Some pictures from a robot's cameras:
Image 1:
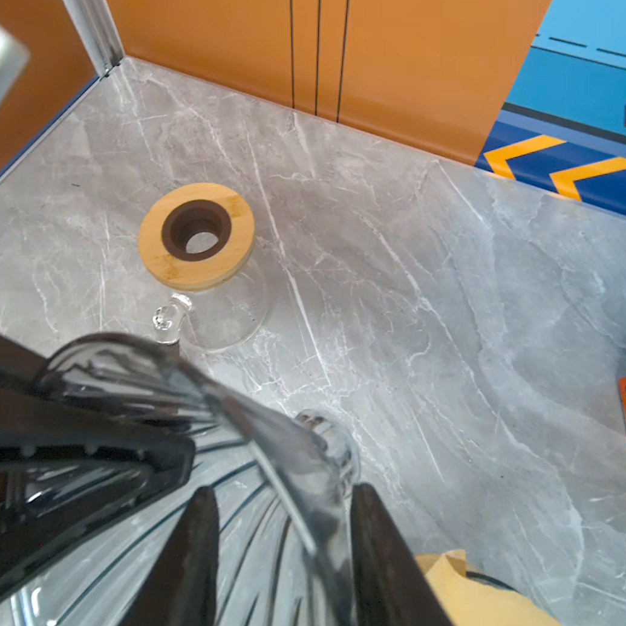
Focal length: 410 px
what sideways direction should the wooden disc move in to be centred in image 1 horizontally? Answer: right
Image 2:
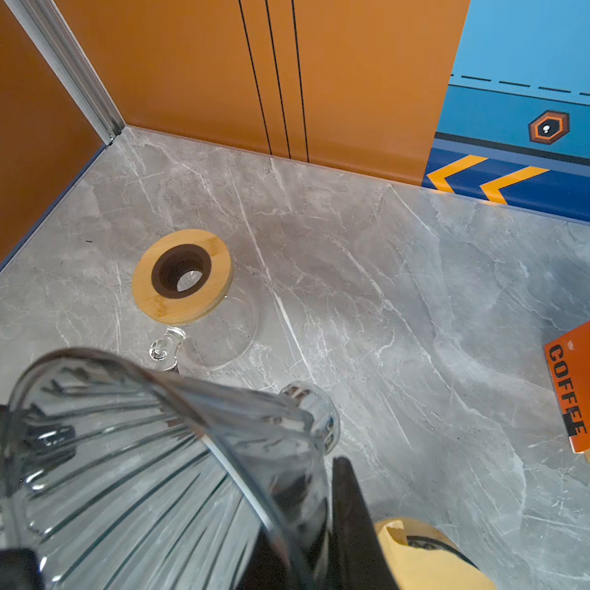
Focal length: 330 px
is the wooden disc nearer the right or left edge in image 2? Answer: left
